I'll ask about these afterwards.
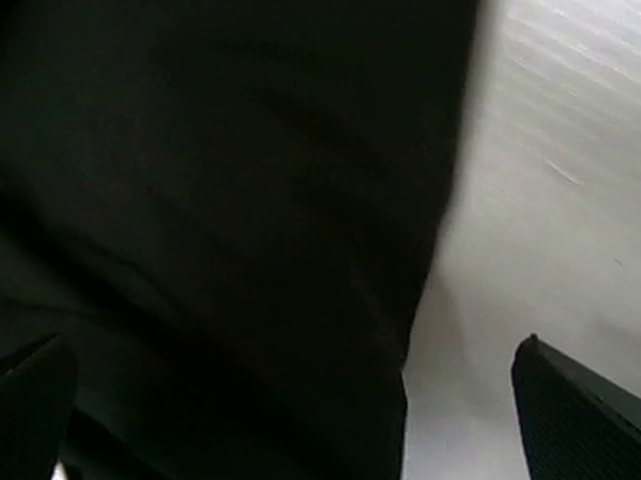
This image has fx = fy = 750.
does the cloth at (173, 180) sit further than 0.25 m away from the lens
No
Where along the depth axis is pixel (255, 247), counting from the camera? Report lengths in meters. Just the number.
0.188
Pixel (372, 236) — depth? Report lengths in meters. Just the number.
0.180
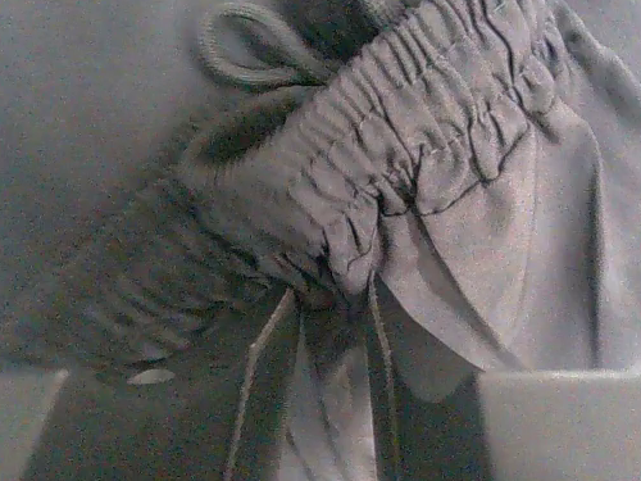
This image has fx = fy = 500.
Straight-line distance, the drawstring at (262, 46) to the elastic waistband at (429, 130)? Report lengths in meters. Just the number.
0.049
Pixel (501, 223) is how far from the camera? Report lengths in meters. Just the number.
0.131
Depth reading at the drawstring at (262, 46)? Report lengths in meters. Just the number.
0.129
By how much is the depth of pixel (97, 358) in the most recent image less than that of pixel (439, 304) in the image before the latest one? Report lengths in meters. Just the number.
0.051
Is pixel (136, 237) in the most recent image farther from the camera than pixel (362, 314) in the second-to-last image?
No
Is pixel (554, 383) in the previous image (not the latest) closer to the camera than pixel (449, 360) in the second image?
No
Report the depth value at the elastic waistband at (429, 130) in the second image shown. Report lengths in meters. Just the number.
0.117
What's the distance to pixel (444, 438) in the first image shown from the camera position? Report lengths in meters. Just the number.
0.207
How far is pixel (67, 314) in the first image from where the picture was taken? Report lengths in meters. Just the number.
0.220
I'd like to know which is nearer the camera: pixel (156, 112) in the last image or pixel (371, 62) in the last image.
pixel (371, 62) in the last image
